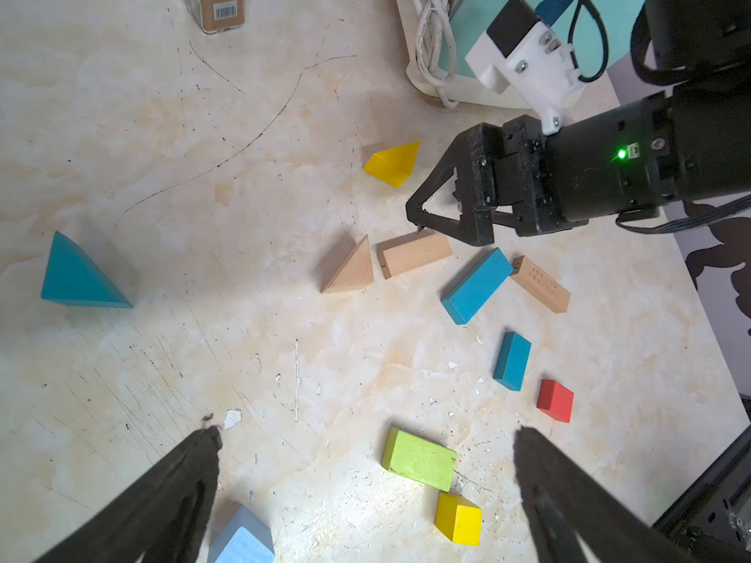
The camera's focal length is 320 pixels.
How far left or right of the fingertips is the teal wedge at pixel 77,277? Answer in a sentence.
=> With respect to the gripper tips, the lateral displacement of the teal wedge at pixel 77,277 is 0.173 m left.
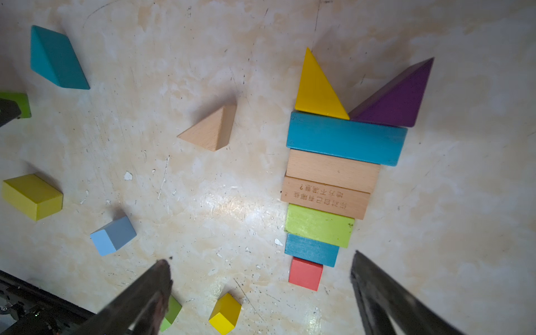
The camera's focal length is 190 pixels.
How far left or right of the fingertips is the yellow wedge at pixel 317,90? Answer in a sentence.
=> With respect to the gripper tips, the lateral displacement of the yellow wedge at pixel 317,90 is 0.040 m right.
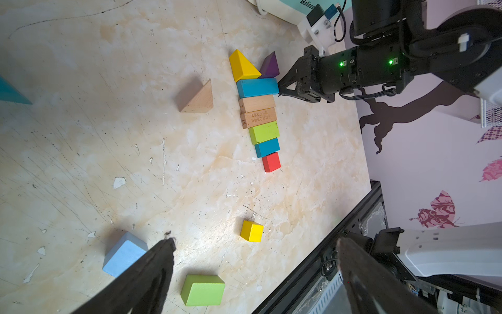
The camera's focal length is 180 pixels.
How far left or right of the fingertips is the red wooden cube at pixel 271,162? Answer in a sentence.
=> With respect to the gripper tips, the lateral displacement of the red wooden cube at pixel 271,162 is 0.036 m right.
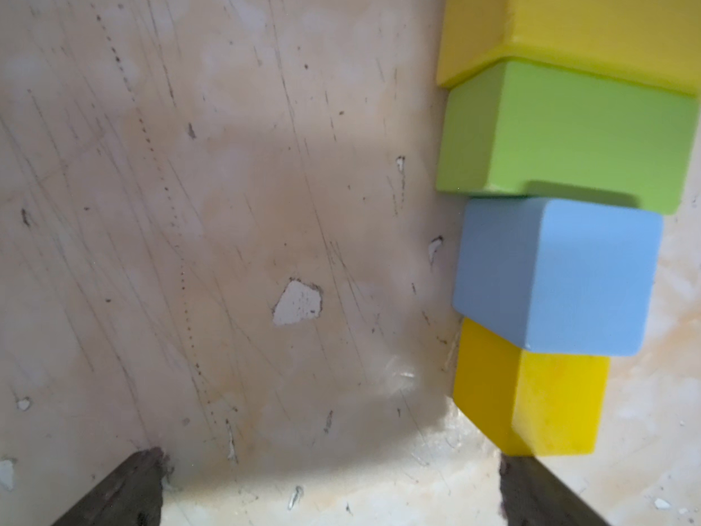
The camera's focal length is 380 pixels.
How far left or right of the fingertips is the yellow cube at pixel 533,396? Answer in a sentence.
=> With respect to the gripper tips, the lateral displacement of the yellow cube at pixel 533,396 is 0.047 m right.
